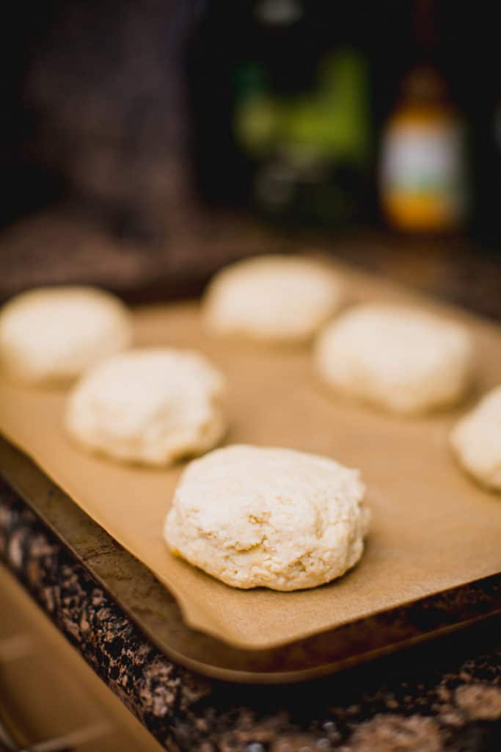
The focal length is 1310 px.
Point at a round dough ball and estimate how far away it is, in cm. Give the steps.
Location: (269, 518)
Endpoints: (168, 512), (367, 523)
Size in pixels = √((367 − 168)² + (523 − 512)²) = 199 px
Physical size ≈ 7.3 cm
Distance = focal length × physical size / size in pixels = 1310 × 7.3 / 199 = 48.1 cm
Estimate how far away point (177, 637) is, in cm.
43.4
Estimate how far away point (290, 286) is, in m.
0.69
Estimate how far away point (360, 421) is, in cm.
60.5
